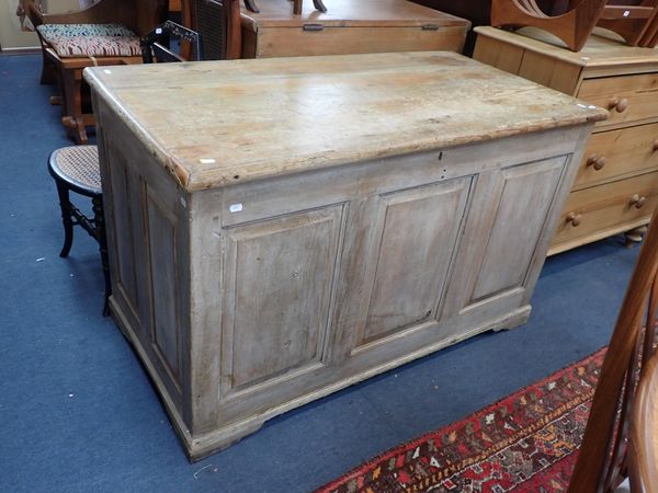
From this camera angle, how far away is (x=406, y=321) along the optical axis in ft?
5.62

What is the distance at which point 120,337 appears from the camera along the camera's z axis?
1815 mm

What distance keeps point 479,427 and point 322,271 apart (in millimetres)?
720

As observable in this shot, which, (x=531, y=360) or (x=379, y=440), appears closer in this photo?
(x=379, y=440)

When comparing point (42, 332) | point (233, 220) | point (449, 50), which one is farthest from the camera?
point (449, 50)

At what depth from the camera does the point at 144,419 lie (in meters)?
1.56

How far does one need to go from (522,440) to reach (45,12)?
4224 millimetres

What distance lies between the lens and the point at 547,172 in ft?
5.62

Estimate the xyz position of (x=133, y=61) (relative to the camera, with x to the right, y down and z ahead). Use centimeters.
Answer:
(-108, -102, 307)

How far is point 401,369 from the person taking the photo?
72.6 inches

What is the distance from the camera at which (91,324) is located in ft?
6.08

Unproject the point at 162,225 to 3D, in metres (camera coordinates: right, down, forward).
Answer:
(-0.38, -0.05, 1.27)

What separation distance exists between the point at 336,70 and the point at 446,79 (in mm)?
353

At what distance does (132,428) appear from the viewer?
1522 millimetres

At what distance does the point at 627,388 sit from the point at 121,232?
1359 millimetres

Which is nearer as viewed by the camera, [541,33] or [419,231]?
[419,231]

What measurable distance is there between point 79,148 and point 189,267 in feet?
3.56

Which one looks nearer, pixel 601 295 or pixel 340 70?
pixel 340 70

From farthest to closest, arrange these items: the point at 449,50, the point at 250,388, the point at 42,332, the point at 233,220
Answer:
the point at 449,50 > the point at 42,332 > the point at 250,388 > the point at 233,220

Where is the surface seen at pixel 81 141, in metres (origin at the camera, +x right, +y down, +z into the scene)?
(-1.32, -0.56, 2.97)

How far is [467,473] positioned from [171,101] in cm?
124

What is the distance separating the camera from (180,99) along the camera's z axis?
1343 millimetres

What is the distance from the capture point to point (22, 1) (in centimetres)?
355
